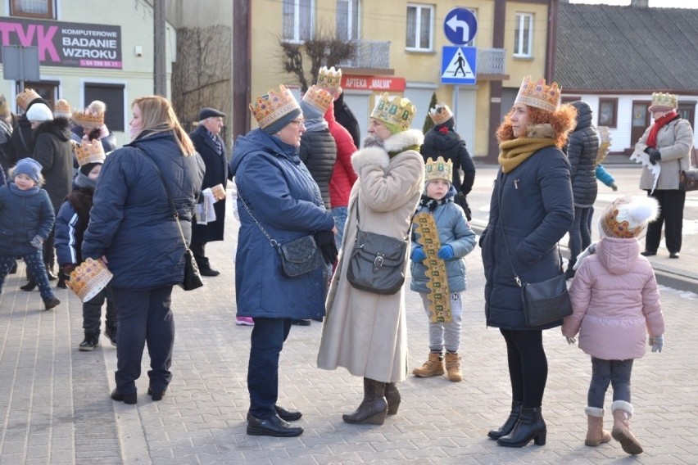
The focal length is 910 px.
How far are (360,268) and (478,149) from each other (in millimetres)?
35247

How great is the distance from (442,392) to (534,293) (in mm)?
1513

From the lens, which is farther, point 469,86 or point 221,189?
point 469,86

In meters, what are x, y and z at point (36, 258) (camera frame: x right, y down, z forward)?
(-2.99, 0.25, 8.67)

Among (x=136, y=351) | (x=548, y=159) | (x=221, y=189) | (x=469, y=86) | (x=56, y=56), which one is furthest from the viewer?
(x=469, y=86)

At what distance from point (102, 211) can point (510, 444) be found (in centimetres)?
272

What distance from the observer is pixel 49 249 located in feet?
33.1

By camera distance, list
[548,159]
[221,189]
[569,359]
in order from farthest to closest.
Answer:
[221,189], [569,359], [548,159]

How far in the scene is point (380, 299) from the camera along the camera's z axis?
5.20 m

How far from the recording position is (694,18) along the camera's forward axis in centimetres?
5247

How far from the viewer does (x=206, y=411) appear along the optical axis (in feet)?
18.4

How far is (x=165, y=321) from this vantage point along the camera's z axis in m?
5.86

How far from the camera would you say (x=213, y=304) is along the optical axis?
353 inches

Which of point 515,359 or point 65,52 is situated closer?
point 515,359

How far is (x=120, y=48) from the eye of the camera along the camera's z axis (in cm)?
2859

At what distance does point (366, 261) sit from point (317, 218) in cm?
36

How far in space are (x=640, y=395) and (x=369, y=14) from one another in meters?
32.0

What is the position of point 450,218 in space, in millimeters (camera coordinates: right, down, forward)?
(721, -101, 6418)

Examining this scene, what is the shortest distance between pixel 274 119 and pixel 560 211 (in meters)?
1.67

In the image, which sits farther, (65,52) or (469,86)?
(469,86)

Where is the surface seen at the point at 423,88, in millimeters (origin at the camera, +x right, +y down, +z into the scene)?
(3145, -6066, 38062)

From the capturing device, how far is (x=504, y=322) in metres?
4.95

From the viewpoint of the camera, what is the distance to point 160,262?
5.62m
